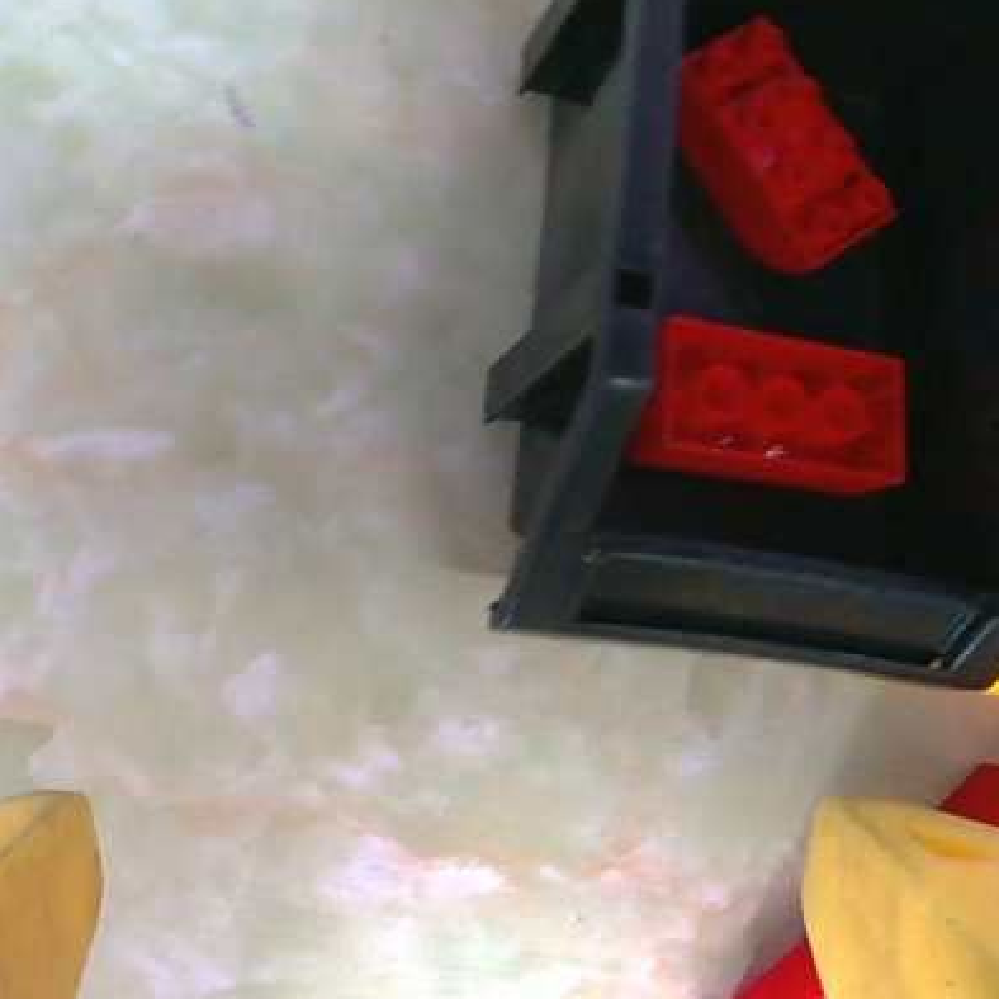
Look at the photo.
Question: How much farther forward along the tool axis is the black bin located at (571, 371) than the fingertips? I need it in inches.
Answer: 4.2 inches

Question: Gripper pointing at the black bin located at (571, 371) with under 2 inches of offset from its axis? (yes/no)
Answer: yes

